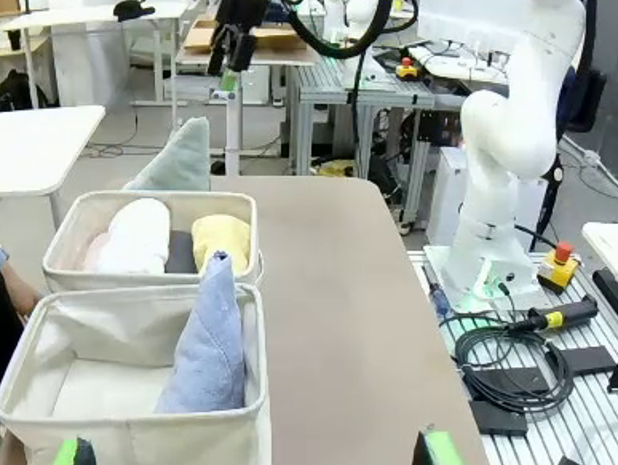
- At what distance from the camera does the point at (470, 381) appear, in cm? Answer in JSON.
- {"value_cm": 95.8}
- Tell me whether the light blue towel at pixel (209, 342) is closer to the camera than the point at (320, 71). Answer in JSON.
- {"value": true}
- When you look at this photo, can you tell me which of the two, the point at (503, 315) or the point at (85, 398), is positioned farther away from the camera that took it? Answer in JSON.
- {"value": "point at (503, 315)"}
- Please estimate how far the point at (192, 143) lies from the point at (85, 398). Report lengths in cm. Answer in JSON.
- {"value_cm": 51.7}
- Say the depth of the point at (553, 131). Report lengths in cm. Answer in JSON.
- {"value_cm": 97.3}
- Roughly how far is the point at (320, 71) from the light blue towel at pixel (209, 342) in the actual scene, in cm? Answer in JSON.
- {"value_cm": 228.0}
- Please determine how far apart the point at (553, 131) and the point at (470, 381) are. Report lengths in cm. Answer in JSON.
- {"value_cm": 46.4}
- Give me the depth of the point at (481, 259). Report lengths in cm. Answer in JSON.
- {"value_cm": 113.7}
